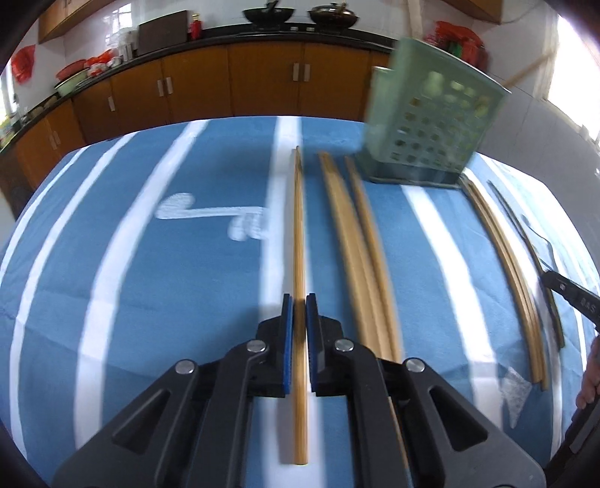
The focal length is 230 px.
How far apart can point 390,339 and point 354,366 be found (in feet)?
0.213

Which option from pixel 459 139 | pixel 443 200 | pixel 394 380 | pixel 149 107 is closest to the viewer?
pixel 394 380

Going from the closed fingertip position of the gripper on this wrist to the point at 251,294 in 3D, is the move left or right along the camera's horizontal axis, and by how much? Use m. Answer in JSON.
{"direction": "left", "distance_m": 0.028}

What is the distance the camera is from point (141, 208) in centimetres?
16.8

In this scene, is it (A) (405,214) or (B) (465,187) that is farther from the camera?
(B) (465,187)

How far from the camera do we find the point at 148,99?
89.5cm

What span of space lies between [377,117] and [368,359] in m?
0.194

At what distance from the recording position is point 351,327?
0.400ft

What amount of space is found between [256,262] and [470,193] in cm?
25.3

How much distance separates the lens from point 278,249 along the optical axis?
0.498 feet

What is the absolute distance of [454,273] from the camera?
0.148 m

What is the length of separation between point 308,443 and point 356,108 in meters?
1.430

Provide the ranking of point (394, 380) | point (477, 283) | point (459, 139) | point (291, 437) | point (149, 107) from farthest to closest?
point (149, 107)
point (459, 139)
point (477, 283)
point (291, 437)
point (394, 380)

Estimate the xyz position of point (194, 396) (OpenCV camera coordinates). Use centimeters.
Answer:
(-3.2, 4.6, 5.3)

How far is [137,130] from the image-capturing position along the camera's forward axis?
102.5 centimetres

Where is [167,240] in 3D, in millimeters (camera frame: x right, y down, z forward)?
(-97, -3, 149)

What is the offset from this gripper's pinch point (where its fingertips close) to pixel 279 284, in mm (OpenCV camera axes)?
(-11, -11, 5)

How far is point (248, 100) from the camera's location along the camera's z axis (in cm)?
105.3

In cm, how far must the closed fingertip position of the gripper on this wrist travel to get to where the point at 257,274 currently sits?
3.2

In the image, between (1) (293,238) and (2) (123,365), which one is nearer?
(2) (123,365)

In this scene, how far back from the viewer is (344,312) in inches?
5.01

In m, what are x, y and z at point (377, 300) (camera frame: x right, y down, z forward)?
(0.046, 0.033, 0.129)

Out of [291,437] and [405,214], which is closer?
[291,437]

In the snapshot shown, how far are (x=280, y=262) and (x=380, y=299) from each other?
0.219ft

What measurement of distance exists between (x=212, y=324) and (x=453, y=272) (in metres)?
0.172

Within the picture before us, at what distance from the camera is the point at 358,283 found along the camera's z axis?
0.443 feet

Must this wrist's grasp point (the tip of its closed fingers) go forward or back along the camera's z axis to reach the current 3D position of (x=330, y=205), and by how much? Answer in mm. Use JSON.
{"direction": "forward", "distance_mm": 51}
